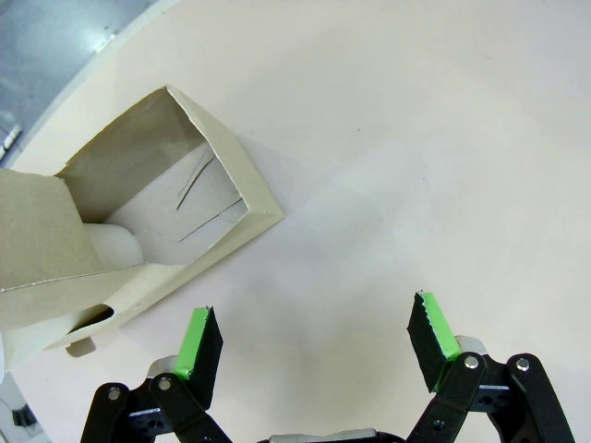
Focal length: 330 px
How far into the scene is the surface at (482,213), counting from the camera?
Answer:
0.220 m
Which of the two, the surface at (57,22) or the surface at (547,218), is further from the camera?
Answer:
the surface at (57,22)
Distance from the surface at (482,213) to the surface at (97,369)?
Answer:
0.357 m
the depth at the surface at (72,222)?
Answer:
0.154 m
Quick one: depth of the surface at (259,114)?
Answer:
0.247 m
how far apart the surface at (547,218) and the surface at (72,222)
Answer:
0.324 m
